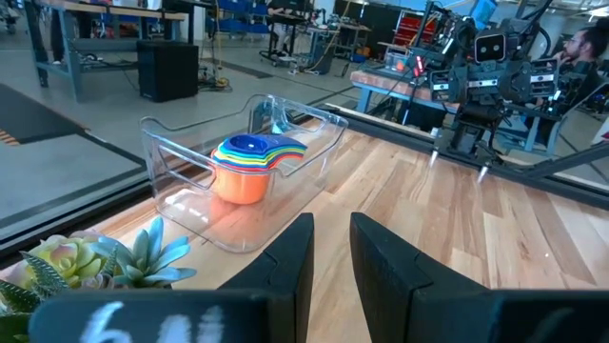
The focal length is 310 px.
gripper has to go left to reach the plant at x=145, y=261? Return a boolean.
True
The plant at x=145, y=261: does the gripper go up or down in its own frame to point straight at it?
In the gripper's frame, pointing straight at the plant at x=145, y=261 requires the gripper to move down.
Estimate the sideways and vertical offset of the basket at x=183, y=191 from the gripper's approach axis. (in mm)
The in-plane displacement from the gripper axis to the basket at x=183, y=191 amounts to 161 millimeters left and 93 millimeters down.
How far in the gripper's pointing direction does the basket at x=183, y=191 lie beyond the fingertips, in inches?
The fingertips would draw level with the basket at x=183, y=191 after a forward move of 10 inches.
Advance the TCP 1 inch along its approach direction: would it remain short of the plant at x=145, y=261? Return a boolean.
True
